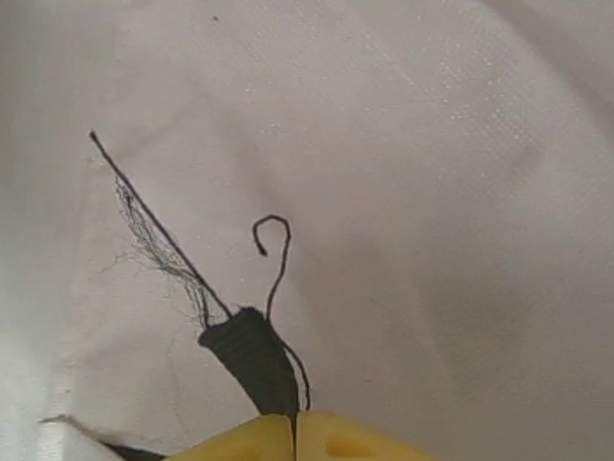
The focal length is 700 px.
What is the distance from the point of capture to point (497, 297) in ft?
0.573

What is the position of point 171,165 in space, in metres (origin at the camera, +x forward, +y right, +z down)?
(0.179, -0.036, -0.017)

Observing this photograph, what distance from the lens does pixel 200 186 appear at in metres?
0.178

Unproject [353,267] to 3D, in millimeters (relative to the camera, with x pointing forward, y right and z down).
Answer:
(176, 12, 9)

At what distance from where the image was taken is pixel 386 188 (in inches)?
7.06

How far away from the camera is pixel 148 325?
173 millimetres

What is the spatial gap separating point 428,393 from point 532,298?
0.115 ft

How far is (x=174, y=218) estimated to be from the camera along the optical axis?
17.7 centimetres

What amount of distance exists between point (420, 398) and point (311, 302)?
0.114ft

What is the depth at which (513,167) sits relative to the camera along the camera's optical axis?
0.180 metres

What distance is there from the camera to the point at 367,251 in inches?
6.95

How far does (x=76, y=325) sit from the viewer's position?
0.173m

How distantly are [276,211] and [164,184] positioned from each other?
0.030 m

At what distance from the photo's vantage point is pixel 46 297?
0.574 feet

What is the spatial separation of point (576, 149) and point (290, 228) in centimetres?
7.6

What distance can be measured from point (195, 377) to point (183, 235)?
0.116ft

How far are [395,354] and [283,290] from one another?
32 millimetres

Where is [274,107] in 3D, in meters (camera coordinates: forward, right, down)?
(0.181, -0.009, -0.032)
